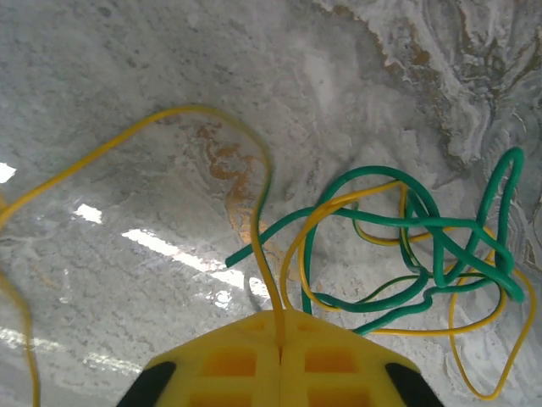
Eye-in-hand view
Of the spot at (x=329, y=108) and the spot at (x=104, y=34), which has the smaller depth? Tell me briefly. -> The spot at (x=104, y=34), by the look of it.
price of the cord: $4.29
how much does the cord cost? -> the cord costs $4.29.
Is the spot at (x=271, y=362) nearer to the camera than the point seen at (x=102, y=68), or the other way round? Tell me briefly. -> The nearer one is the spot at (x=271, y=362).
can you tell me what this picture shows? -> a yellow gripper is over a shiny grey marbled surface with tangled green and yellow cords on it.
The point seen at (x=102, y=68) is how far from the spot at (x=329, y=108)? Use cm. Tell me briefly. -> Estimated: 6.6 centimetres.
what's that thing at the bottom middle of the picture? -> it looks like the yellow gripper, with a ridged, grid-like surface.
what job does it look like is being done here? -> untangling cords
